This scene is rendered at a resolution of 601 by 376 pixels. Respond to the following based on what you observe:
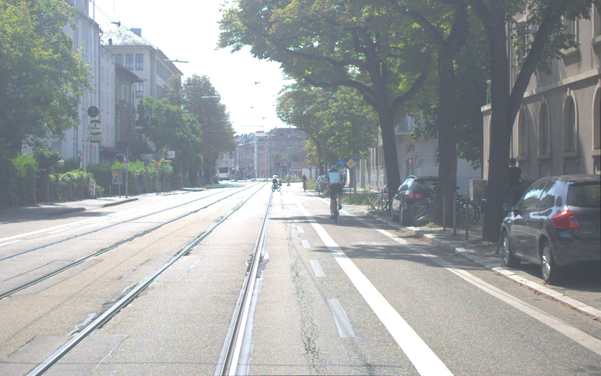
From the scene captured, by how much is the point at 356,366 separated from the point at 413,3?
64.1 ft

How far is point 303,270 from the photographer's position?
1704 centimetres

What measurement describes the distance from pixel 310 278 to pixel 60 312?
498 cm

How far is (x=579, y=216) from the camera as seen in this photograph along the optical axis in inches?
579

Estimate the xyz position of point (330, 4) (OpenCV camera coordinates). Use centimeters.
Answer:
(93, -528, 3169)

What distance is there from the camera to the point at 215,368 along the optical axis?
27.7 ft

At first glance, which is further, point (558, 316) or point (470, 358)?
point (558, 316)

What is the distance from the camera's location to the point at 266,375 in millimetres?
8139

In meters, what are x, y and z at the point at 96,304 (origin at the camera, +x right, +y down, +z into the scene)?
(-2.35, 1.39, 12.46)

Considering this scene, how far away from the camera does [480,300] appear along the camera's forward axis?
44.1 ft

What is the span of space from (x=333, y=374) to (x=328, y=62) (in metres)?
33.0

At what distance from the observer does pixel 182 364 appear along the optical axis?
28.1ft

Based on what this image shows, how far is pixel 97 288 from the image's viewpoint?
14328 millimetres

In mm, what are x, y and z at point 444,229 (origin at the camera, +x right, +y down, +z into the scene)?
(3736, 1162, 27501)

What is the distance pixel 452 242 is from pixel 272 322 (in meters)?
12.6

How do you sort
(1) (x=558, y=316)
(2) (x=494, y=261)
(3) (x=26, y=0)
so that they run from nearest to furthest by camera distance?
(1) (x=558, y=316) < (2) (x=494, y=261) < (3) (x=26, y=0)

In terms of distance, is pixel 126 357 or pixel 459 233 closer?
pixel 126 357

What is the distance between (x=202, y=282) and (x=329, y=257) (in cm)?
523

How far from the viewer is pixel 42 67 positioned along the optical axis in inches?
1679

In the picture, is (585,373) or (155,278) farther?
(155,278)

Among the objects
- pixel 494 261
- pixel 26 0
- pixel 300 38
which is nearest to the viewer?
pixel 494 261

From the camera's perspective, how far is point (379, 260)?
63.5ft

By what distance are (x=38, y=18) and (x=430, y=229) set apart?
916 inches
